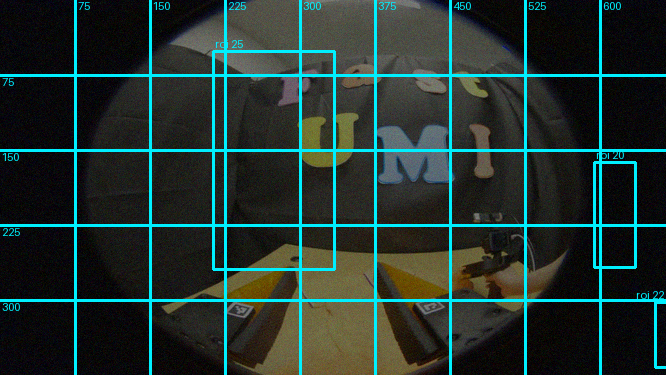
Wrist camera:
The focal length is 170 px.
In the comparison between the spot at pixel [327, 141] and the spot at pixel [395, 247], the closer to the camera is the spot at pixel [395, 247].
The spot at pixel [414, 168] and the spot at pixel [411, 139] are 169 mm apart.
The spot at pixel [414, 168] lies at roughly 718 mm from the camera.
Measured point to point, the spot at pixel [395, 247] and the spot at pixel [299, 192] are 614 mm apart.
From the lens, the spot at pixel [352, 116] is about 815 mm away.
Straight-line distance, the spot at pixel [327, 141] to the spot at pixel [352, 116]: 215 mm.
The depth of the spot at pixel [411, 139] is 723 mm.
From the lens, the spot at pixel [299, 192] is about 923 mm away.
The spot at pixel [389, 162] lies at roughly 764 mm from the camera.
